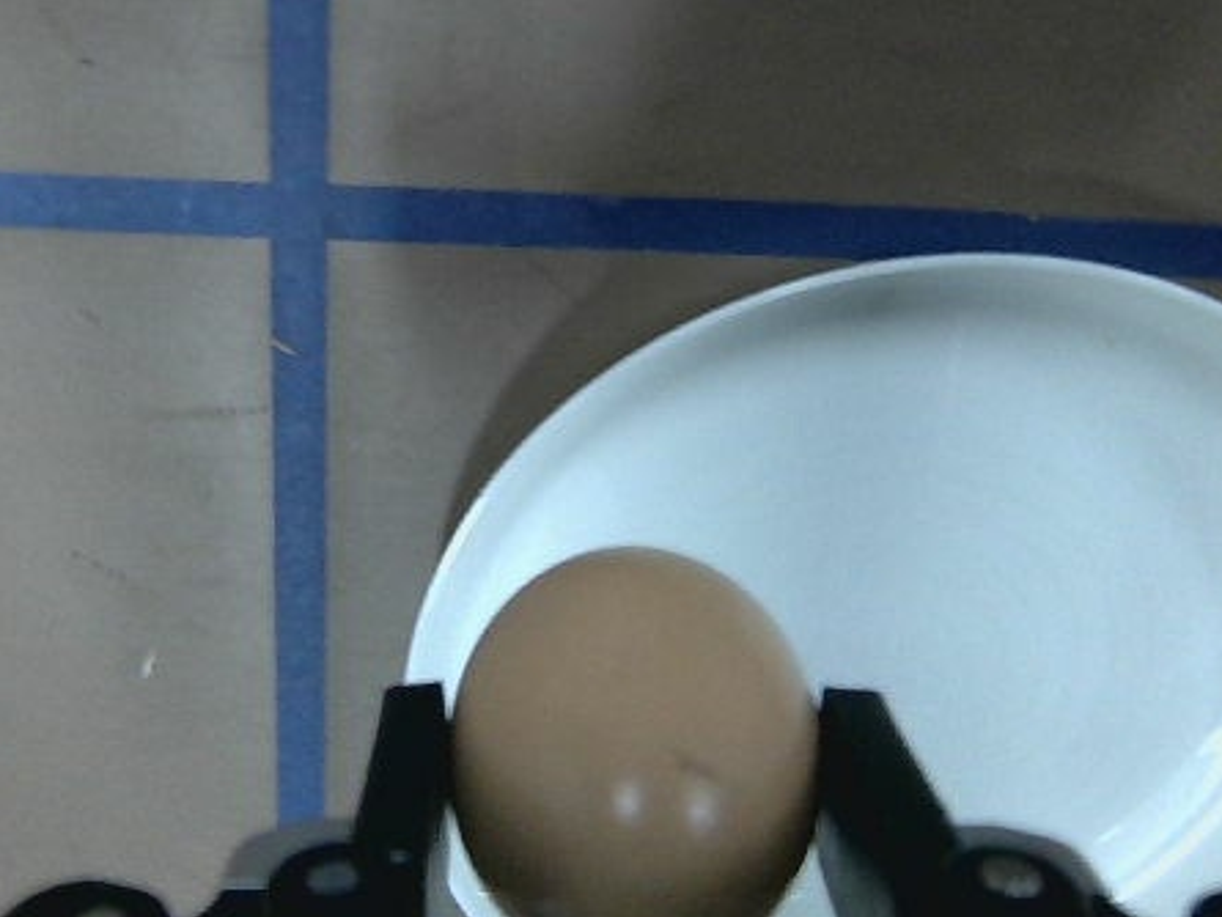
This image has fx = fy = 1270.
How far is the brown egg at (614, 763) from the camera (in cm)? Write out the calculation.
Actual span ≈ 3.8 cm
Edges: (454, 763), (816, 763)
Span in pixels = 816 - 454 = 362 px
Depth = focal length * actual span / span in pixels = 1270 * 3.8 / 362 = 13.3 cm
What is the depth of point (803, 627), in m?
0.24
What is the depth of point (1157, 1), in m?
0.20
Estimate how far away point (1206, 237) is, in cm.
21.3
